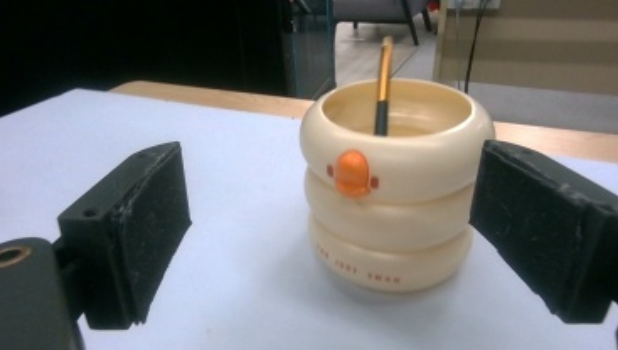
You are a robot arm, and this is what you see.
In this image, the depth of the cream ringed holder seen at [394, 189] is roughly 17 cm.
In this image, the depth of the thin orange-and-black stick seen at [383, 88] is roughly 21 cm.
In this image, the depth of the point at [522, 184] is roughly 8 cm.
In this image, the depth of the point at [344, 189] is roughly 17 cm.
